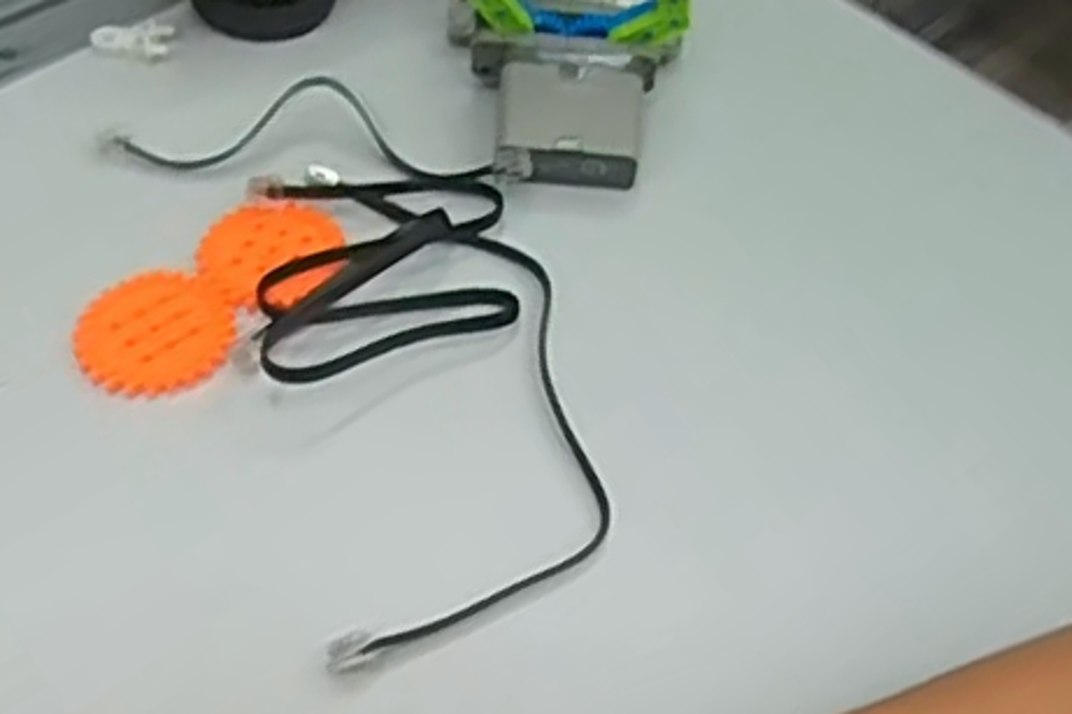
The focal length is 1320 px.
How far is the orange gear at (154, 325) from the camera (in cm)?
44.4
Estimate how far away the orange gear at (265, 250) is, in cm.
46.9
